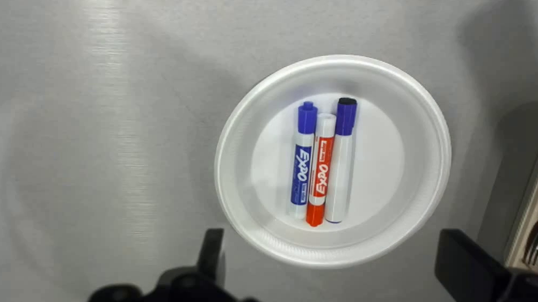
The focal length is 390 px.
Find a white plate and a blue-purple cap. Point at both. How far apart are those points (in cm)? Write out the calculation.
White plate: pixel (402, 149), depth: about 39.0 cm
Blue-purple cap: pixel (307, 109), depth: about 36.4 cm
Gap in the image plane: about 10.4 cm
Depth gap = 39.0 - 36.4 = 2.6 cm
Distance = sqrt(gap in the image plane^2 + depth gap^2) = sqrt(10.4^2 + 2.6^2) = 10.7 cm
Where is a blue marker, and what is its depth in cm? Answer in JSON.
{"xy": [305, 132], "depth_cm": 37.0}
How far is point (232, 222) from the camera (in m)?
0.405
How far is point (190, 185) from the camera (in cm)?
41.9
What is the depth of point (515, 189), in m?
0.413
